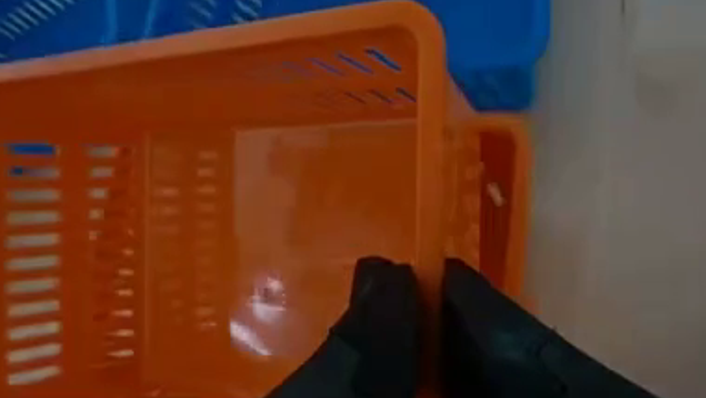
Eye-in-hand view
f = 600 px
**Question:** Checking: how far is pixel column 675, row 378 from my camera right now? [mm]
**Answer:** Approximately 175 millimetres

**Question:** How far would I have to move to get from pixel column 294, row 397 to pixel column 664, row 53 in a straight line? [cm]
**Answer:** Approximately 19.5 centimetres

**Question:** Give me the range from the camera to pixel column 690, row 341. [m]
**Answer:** Approximately 0.176 metres

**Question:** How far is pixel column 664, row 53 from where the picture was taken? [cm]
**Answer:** Approximately 20.3 centimetres

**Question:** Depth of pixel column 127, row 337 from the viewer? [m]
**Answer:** Approximately 0.182 metres

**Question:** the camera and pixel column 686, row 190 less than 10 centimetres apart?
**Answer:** No

